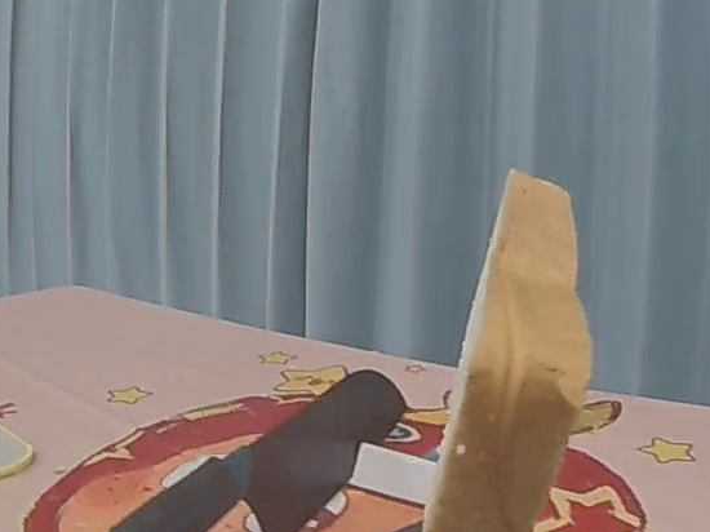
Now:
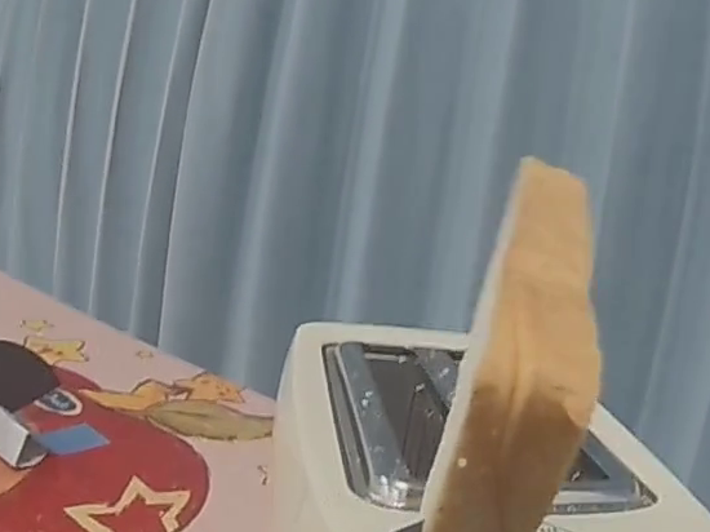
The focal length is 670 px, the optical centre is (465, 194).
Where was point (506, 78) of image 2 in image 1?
[658, 49]
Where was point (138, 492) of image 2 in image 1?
[570, 499]
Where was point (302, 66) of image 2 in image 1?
[430, 65]
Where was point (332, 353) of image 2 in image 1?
out of view
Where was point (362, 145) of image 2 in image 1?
[510, 135]
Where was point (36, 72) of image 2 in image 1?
[113, 113]
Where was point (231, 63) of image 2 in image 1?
[350, 72]
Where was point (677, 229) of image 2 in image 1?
out of view
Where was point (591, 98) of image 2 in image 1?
out of view
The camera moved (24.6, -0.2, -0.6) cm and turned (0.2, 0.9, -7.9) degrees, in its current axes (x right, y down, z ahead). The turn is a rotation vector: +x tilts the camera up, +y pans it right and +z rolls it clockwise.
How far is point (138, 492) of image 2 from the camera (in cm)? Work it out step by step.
Match in image 1: (570, 499)
Lens distortion: too large to triangulate
Depth by eye ≈ 39.2 cm
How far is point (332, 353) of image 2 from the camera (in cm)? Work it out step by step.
Match in image 1: out of view, so can't triangulate
Depth by eye ≈ 28.6 cm
